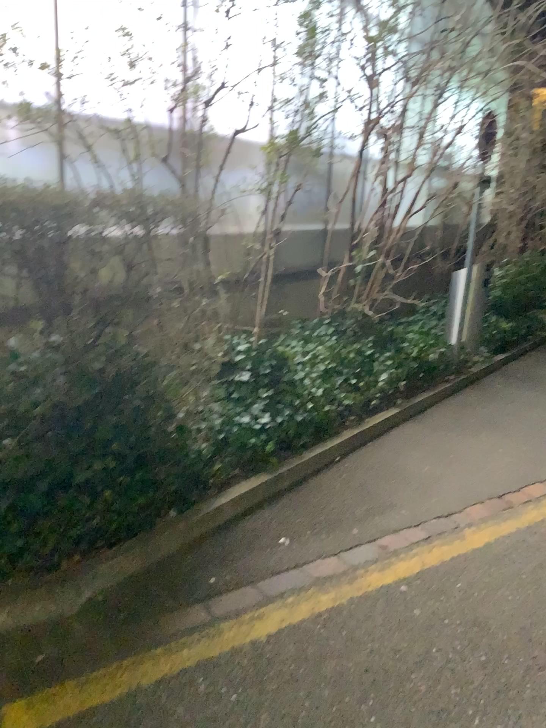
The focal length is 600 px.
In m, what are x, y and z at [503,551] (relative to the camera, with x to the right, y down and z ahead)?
(1.08, 0.91, 2.82)

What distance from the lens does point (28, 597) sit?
2.19m

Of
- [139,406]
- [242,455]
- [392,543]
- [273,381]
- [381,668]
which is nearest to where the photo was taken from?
[381,668]

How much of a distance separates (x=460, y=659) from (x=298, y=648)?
1.86 feet

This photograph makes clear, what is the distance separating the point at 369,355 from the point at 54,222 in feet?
10.1

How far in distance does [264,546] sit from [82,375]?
114 cm

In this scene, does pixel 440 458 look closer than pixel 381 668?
No

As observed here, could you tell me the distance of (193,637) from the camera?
2.12 m

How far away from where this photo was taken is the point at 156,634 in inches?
83.7

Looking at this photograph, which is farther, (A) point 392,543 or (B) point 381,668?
(A) point 392,543

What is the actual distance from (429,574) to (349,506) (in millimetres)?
603

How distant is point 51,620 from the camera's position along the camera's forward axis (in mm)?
2150

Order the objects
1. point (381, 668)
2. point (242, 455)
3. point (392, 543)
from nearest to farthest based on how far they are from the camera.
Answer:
1. point (381, 668)
2. point (392, 543)
3. point (242, 455)

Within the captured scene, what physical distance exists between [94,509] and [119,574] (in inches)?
11.1

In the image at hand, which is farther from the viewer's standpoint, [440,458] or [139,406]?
[440,458]

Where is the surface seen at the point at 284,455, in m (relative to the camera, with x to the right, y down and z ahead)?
(0.07, 0.57, 3.47)

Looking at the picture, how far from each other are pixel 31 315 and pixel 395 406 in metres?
2.95

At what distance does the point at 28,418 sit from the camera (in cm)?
215

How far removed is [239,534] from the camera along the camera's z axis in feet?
9.07

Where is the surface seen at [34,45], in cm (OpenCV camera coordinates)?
(-114, -149, 291)

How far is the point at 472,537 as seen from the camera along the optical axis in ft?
9.59

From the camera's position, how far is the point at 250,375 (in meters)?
3.64

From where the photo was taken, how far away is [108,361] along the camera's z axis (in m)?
2.26
